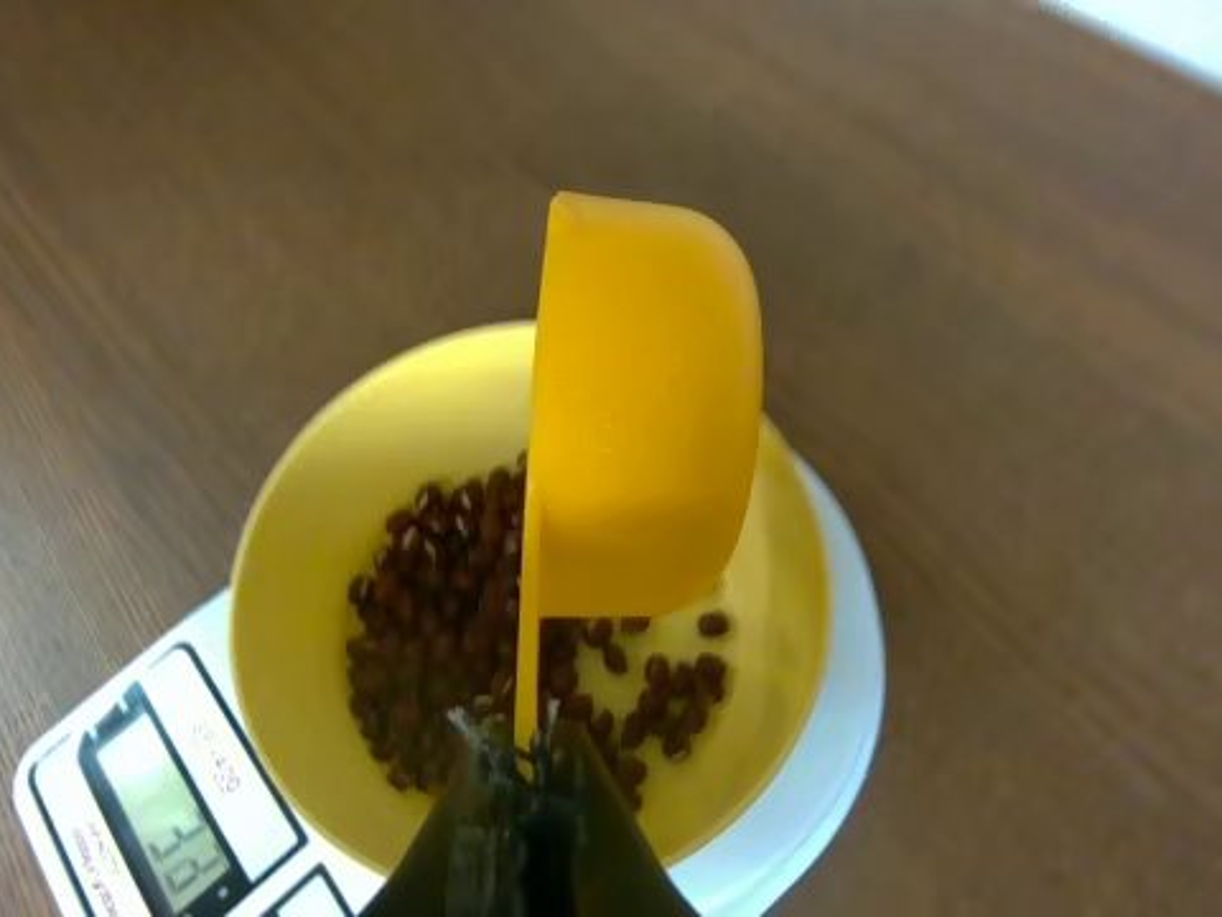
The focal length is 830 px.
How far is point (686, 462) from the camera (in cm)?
10.9
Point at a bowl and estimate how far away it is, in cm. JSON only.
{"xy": [423, 424], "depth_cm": 20.2}
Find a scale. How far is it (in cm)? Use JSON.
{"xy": [169, 831], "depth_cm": 21.0}
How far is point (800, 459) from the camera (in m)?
0.265
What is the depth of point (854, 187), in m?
0.320
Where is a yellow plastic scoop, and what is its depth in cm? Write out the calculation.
Pixel: (647, 373)
Edge pixels: (530, 468), (751, 481)
Size in pixels = √((751 − 530)² + (481 − 468)²) = 221 px
Physical size ≈ 3.0 cm
Depth = focal length × physical size / size in pixels = 830 × 3.0 / 221 = 11.3 cm
